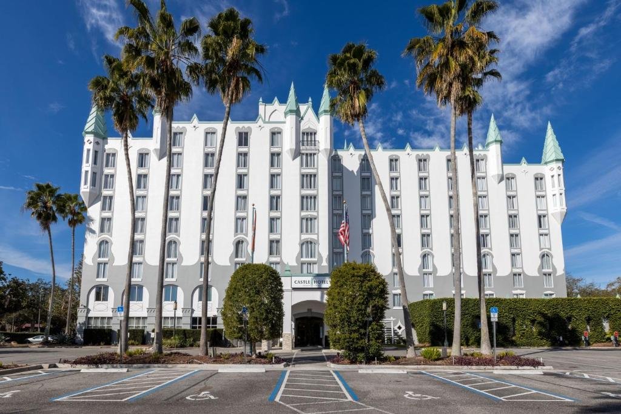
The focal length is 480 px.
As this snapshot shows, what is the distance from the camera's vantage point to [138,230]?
2325 inches

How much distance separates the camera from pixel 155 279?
189 ft

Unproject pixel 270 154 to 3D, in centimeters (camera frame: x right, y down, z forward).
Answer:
(-499, -646, 5972)

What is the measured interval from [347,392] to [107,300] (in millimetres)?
48347

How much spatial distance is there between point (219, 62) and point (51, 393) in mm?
20261

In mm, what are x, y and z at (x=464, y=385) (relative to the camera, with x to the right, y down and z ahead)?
(5742, 6682, 18016)

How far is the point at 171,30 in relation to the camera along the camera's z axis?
28656 millimetres

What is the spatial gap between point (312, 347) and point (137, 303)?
23087 mm

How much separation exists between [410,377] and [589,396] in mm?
7238

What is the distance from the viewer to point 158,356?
83.6 ft

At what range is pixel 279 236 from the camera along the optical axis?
189 ft

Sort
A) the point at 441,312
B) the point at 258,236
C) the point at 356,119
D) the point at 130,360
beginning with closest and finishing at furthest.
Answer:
the point at 130,360, the point at 356,119, the point at 441,312, the point at 258,236

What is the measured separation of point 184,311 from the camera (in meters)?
55.9

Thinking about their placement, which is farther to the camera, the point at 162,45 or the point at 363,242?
the point at 363,242

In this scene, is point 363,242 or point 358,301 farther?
point 363,242

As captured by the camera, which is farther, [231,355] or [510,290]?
[510,290]

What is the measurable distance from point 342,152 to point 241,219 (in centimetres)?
1610

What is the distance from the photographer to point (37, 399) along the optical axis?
579 inches

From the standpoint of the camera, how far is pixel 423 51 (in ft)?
94.2

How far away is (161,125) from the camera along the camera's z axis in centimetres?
5919

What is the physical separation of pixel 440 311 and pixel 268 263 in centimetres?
2058

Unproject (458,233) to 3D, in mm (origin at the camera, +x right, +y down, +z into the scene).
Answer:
(8459, 1522, 27516)

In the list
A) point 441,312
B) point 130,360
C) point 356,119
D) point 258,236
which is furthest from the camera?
point 258,236
